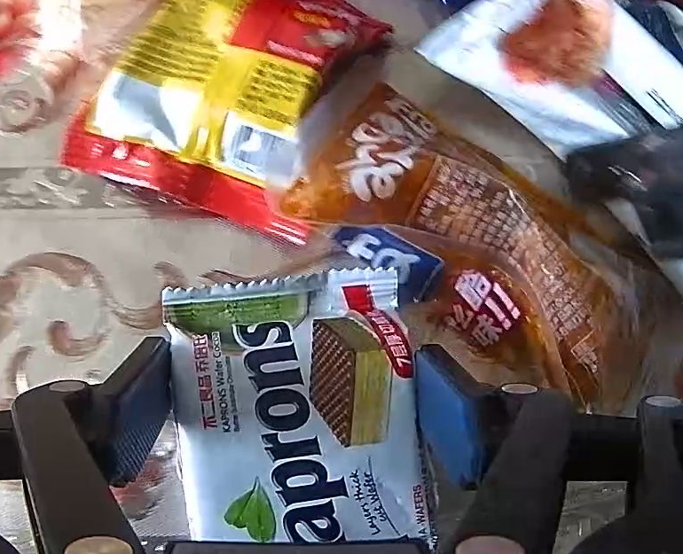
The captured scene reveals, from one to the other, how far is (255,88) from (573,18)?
10.3 cm

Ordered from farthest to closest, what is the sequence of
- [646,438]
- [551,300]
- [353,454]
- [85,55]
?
[85,55] → [551,300] → [353,454] → [646,438]

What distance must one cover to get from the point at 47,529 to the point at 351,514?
0.08 metres

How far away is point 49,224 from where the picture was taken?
6.97 inches

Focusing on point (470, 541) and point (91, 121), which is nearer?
point (470, 541)

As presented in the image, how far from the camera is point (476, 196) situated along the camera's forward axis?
0.593 feet

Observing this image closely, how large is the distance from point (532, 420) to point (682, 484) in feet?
0.09

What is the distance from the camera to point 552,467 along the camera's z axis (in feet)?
0.27

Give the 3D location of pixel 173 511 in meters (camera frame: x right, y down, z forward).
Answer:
(-0.041, 0.060, 0.157)

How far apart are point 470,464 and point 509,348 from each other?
0.244 ft

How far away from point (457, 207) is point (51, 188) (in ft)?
0.38

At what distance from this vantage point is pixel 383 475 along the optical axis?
0.14m

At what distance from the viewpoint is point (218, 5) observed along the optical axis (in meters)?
0.19

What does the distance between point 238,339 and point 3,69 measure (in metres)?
0.13

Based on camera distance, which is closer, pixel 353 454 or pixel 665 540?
pixel 665 540

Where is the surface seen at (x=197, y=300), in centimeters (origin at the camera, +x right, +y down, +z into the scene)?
(-3.2, 0.5, 14.7)

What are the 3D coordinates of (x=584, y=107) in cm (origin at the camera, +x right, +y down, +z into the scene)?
(7.3, -4.9, 18.3)

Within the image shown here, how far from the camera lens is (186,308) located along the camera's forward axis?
5.75 inches

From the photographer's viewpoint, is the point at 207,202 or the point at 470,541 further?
the point at 207,202

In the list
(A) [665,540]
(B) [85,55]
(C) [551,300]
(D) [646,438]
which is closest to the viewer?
(A) [665,540]

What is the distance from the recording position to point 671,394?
191mm

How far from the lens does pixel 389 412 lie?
0.14 meters

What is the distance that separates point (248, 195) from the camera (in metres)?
0.18
